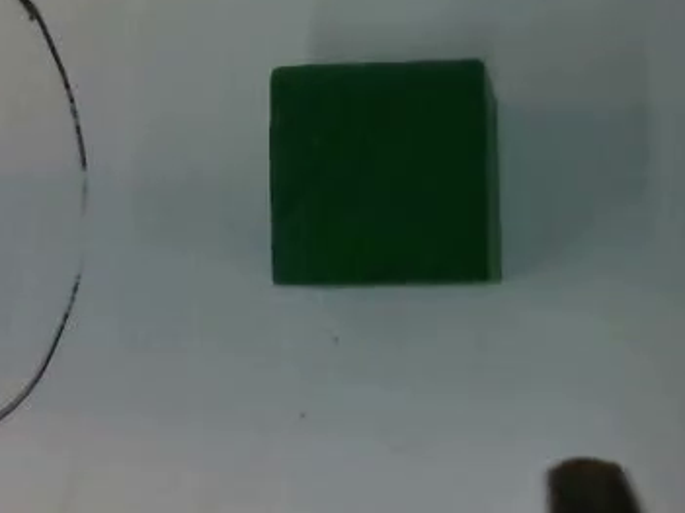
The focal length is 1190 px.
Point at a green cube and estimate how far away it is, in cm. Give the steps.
Location: (383, 172)
Opposite edges: (269, 176), (497, 170)
Size in pixels = √((497 - 269)² + (176 - 170)²) = 228 px
Actual size ≈ 5.0 cm
Distance from the camera = focal length · actual size / size in pixels = 1190 · 5.0 / 228 = 26.1 cm
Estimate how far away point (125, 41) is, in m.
0.33
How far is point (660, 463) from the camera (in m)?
0.30
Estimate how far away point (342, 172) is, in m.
0.26
